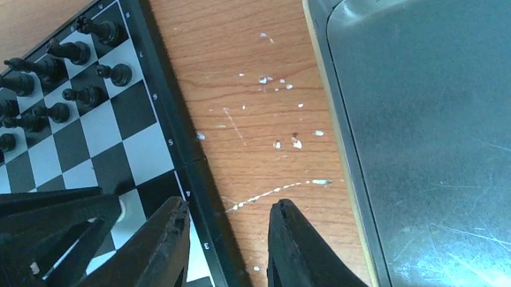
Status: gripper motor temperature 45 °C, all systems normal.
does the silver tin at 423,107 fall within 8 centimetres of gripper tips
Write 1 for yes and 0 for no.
0

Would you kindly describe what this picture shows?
A black gripper is held above a wooden table, with a chessboard holding black pieces on the left and a grey tray on the right.

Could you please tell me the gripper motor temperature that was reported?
The reported gripper motor temperature is 45 °C.

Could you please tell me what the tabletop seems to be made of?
The tabletop seems to be made of wood.

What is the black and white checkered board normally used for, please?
Playing board games such as chess.

